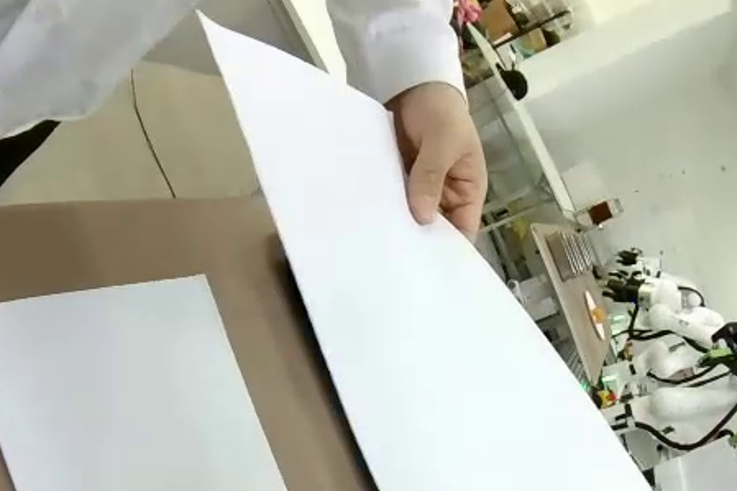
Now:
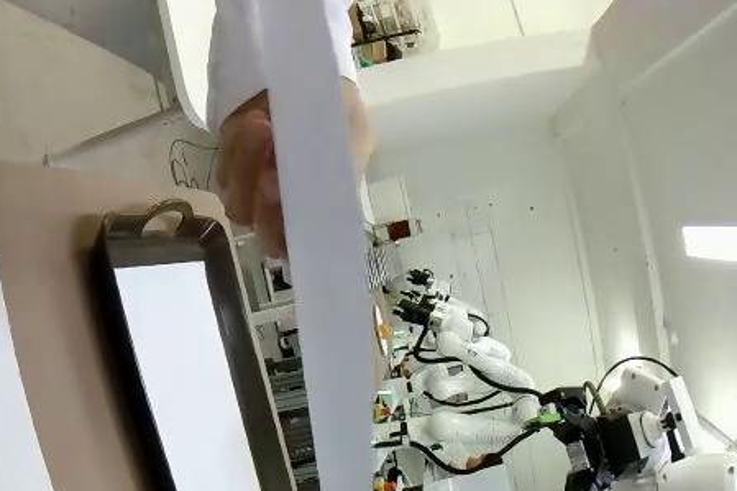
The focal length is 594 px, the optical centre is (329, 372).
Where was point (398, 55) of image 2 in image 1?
[556, 39]
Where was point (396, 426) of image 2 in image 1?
[620, 408]
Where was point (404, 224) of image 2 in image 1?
[604, 206]
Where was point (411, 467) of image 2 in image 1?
[640, 449]
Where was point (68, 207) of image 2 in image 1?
[257, 228]
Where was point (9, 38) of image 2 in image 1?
[178, 96]
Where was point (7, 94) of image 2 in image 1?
[190, 147]
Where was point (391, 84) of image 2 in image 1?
[555, 69]
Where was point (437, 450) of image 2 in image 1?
[669, 432]
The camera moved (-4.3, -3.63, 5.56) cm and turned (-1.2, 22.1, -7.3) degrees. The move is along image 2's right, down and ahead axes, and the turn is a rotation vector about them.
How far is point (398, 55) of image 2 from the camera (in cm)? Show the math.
In image 1: (556, 39)
Lens distortion: too large to triangulate
Estimated depth ≈ 428.9 cm
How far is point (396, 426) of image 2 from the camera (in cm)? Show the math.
In image 1: (620, 408)
Lens distortion: too large to triangulate
Estimated depth ≈ 257.1 cm
